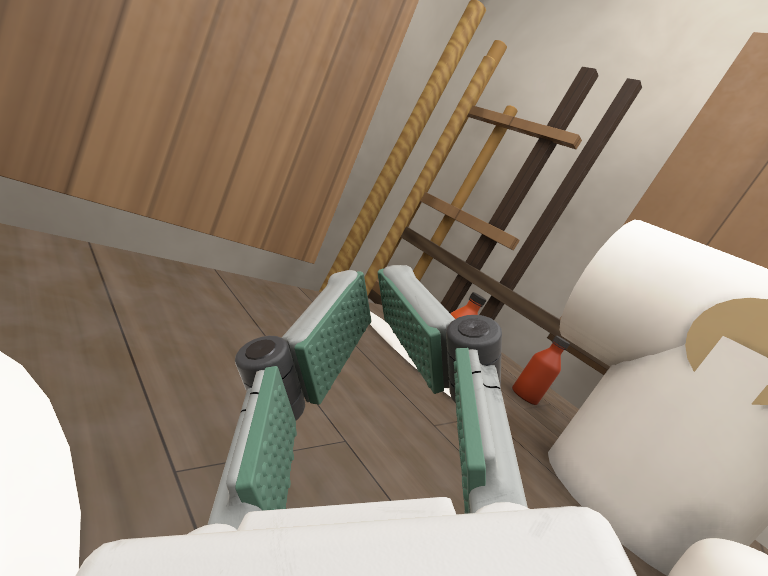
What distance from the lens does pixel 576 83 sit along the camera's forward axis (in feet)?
5.144

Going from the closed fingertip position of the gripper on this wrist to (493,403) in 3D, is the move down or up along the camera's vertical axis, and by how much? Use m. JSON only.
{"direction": "down", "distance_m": 0.022}

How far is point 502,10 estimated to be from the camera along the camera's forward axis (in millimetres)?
2299

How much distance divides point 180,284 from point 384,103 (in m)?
2.086

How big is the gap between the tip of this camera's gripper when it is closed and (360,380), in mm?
440

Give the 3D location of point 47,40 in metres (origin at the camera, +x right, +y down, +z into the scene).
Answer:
(-0.472, -0.347, 0.556)

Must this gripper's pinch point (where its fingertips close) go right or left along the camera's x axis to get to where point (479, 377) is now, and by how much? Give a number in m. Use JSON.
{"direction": "right", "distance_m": 0.028}

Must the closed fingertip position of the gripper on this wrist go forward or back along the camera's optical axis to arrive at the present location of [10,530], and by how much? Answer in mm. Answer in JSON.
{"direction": "forward", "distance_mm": 51}

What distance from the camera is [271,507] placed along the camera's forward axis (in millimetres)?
88

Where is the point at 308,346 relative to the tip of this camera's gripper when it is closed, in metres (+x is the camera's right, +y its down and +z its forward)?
(-0.019, 0.011, -0.037)

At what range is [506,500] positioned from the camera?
78 mm

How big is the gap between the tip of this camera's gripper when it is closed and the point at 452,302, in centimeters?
162.5

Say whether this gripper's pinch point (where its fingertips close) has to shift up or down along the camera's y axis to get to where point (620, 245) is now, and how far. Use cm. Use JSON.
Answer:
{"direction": "up", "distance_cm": 7.2}

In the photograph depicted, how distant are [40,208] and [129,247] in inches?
13.83

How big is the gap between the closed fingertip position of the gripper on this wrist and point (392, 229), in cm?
170.6

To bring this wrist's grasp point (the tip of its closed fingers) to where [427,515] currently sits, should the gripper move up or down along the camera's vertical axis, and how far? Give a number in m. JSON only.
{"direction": "down", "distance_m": 0.028}

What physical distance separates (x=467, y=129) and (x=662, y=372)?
2055 mm

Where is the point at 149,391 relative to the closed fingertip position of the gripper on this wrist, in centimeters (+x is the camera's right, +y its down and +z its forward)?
(-20.4, 8.5, 19.4)

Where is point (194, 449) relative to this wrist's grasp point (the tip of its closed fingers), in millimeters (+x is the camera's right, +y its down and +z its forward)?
(-149, 123, 162)

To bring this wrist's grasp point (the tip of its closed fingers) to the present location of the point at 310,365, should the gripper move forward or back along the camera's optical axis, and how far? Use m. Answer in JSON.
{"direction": "back", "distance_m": 0.035}
